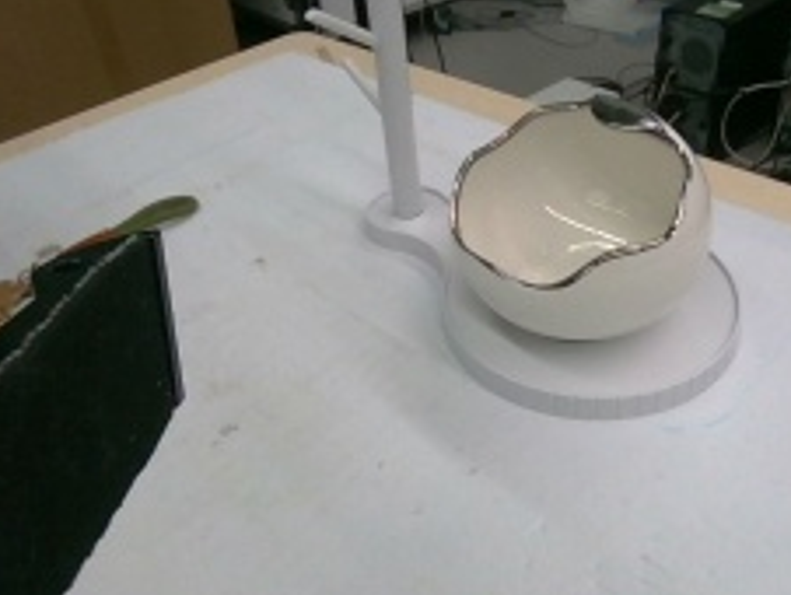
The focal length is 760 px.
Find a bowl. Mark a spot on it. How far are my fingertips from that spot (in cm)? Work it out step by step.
Where the fingertips would meet: at (510, 285), depth: about 11.2 cm
Bowl: at (582, 190), depth: about 42.3 cm
Forward = object depth - fingertip depth = 42.3 - 11.2 = 31.1 cm
Right of the fingertips: about 6.5 cm
Down from the fingertips: about -3.0 cm
Distance = sqrt(forward^2 + right^2 + down^2) = sqrt(31.1^2 + 6.5^2 + (-3.0)^2) = 31.9 cm
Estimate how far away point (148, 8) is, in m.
2.067
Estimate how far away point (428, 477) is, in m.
0.350
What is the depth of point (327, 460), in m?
0.362
